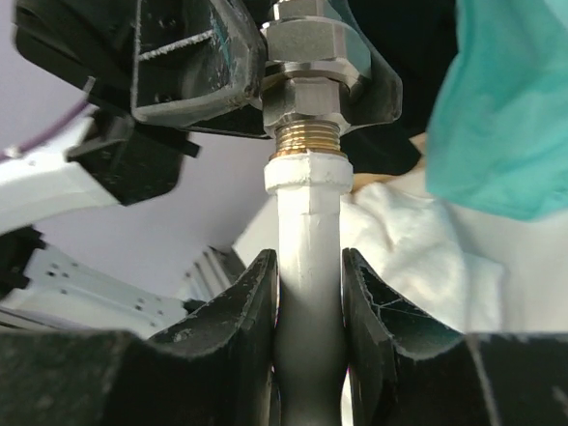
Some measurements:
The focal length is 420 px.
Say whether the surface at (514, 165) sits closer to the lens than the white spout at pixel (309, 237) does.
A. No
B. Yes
A.
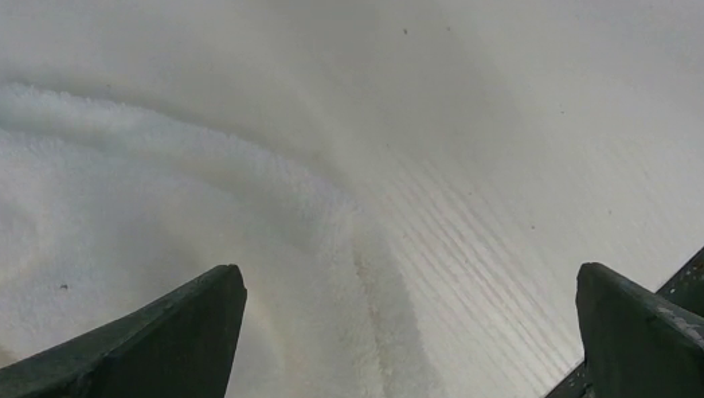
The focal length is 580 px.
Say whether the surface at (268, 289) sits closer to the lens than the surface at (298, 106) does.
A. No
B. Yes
B.
